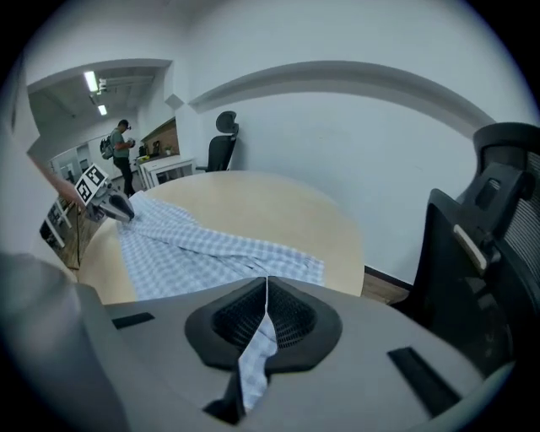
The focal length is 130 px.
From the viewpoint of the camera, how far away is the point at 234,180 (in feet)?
2.206

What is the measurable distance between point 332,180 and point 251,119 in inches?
34.96

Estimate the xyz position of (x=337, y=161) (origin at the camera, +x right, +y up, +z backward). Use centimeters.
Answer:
(48.3, 36.6, -78.4)

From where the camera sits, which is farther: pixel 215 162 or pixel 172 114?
pixel 172 114

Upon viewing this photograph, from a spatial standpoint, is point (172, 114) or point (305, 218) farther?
point (172, 114)

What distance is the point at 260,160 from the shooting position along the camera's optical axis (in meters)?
1.137

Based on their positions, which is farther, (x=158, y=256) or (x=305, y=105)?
(x=305, y=105)

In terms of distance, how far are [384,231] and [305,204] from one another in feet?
2.670

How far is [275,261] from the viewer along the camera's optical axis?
243 millimetres

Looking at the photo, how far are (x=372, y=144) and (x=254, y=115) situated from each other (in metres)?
0.959

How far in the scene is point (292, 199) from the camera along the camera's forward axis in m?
0.502

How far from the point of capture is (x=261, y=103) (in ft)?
2.868

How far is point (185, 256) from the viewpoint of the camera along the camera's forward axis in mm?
240

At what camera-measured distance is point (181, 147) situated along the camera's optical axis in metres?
1.600

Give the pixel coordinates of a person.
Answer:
(121,151)

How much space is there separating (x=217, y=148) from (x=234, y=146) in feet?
1.380

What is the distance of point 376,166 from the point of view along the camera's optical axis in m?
0.643

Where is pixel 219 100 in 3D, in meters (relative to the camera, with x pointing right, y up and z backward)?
(-0.519, 1.239, -1.069)
